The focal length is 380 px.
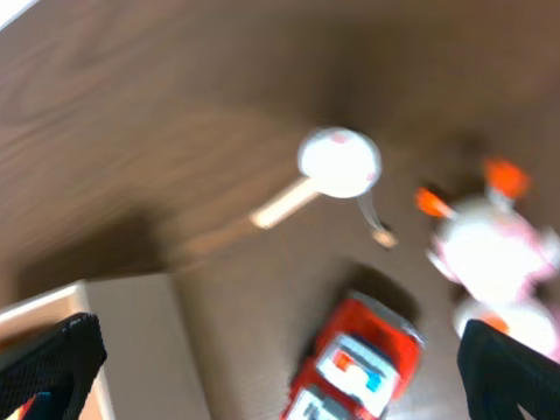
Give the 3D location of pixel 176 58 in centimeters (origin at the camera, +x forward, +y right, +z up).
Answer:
(34.9, -9.6, 14.0)

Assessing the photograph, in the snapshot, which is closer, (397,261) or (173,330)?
(397,261)

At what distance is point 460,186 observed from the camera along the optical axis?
10.61 inches

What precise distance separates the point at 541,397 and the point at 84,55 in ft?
1.452

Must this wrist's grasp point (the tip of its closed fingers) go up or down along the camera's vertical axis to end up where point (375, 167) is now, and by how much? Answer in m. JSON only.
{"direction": "up", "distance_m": 0.067}

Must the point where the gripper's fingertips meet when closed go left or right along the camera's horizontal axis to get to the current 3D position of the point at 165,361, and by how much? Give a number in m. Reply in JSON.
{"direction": "left", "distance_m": 0.084}

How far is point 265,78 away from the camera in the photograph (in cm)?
32.1

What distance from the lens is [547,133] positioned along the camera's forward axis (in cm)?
25.7

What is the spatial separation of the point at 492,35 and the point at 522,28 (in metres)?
0.019

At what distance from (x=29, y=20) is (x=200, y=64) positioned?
8.95 inches

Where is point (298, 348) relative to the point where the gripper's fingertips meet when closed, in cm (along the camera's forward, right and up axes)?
(19.6, 1.5, -7.2)

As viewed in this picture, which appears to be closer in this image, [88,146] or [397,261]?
[397,261]

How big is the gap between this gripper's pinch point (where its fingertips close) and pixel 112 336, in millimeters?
184

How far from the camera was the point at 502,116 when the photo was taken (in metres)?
0.266

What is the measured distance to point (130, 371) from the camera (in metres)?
0.240

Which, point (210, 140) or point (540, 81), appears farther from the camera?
point (210, 140)

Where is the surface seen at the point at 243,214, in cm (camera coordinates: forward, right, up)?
(31.4, -3.1, -0.3)

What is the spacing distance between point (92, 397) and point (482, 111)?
0.396 meters

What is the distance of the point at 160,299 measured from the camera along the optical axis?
30.3 centimetres

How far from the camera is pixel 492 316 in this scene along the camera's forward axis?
217mm

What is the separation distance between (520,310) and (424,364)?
82mm

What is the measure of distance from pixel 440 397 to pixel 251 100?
267 millimetres

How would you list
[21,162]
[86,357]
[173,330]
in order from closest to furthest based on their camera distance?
[86,357], [173,330], [21,162]

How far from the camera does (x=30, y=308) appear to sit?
0.243 meters

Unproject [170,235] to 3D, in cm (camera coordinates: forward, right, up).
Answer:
(33.2, -9.6, -2.2)

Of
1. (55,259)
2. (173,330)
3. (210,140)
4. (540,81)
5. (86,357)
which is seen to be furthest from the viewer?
(55,259)

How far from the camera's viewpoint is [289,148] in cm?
30.9
